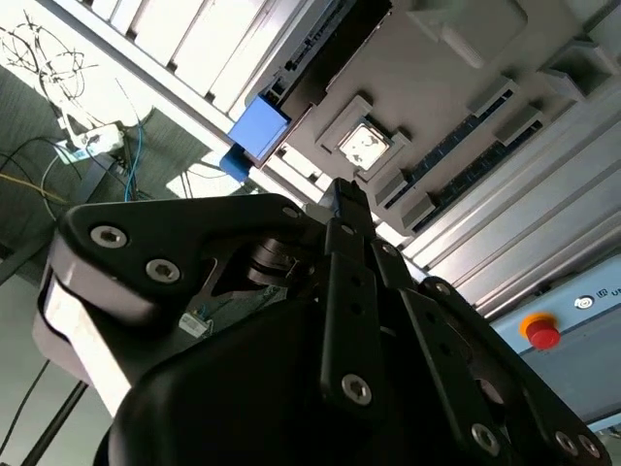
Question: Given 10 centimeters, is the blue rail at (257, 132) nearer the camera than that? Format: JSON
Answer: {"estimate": false}

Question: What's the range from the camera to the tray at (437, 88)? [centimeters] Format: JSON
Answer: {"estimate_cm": 31.6}

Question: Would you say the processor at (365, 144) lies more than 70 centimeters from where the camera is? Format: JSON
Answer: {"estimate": false}

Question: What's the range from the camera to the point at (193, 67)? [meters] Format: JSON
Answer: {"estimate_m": 0.331}

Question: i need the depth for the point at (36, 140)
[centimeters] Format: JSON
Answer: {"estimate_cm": 126.6}

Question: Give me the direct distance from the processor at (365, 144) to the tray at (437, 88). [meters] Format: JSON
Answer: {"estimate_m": 0.073}

